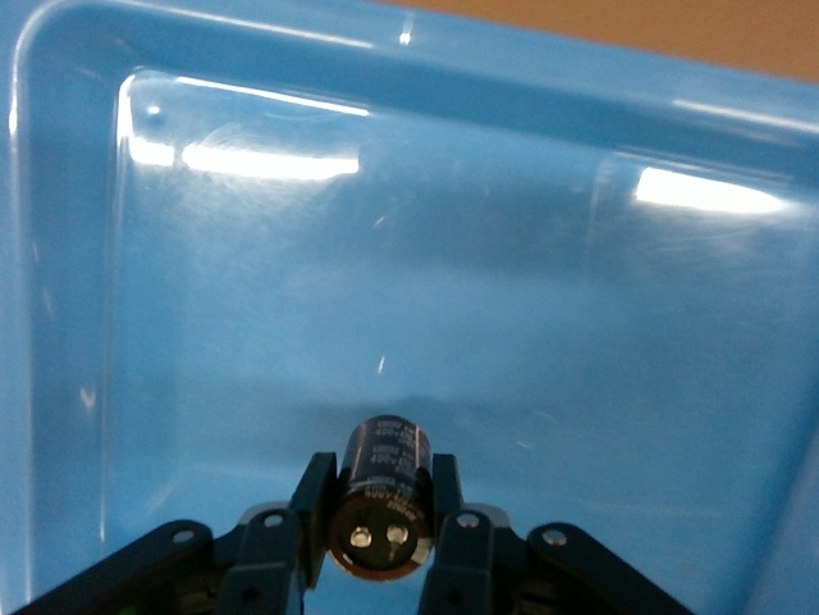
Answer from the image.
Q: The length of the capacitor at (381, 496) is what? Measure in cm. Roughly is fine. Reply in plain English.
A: The true length of the capacitor at (381, 496), not its pixel size, is 5 cm.
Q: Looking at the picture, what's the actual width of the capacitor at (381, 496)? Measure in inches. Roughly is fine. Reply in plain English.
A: Width-wise, the capacitor at (381, 496) comes in at 1 in.
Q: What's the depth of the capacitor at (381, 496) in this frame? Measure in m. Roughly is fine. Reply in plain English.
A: The capacitor at (381, 496) has a depth from the camera of 0.13 m.
